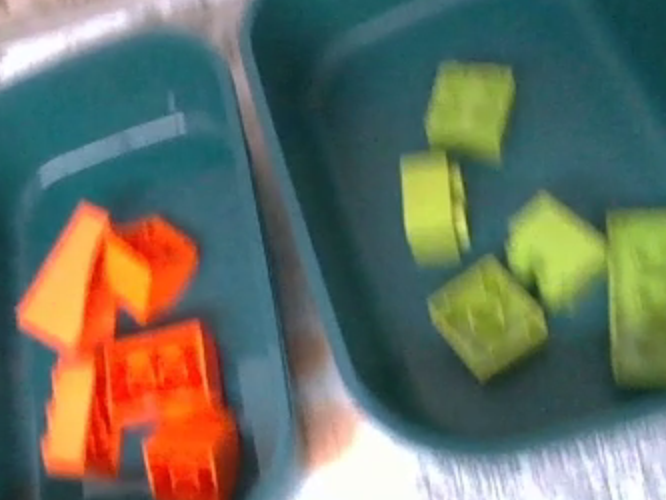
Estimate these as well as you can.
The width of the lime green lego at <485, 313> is 3.5 centimetres.
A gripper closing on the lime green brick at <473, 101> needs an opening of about 3.4 centimetres.
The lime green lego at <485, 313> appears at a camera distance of 30.6 centimetres.
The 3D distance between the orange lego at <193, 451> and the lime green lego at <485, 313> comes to 13.0 centimetres.
